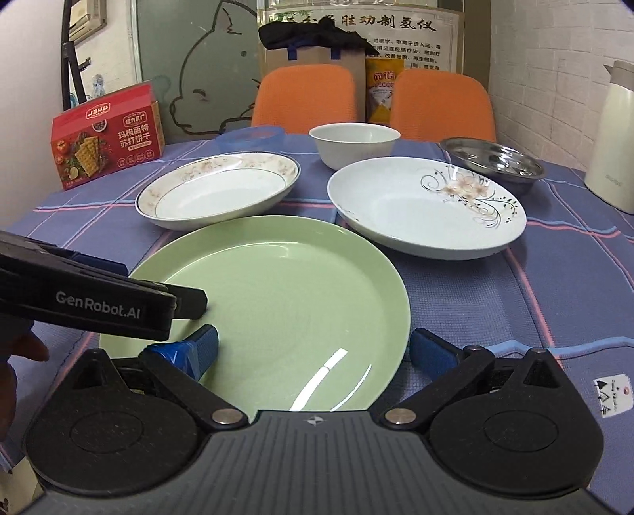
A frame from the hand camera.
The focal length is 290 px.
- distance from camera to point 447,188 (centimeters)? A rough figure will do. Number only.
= 29
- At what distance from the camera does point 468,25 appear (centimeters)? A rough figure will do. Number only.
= 88
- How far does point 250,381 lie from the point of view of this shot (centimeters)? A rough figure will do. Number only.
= 14
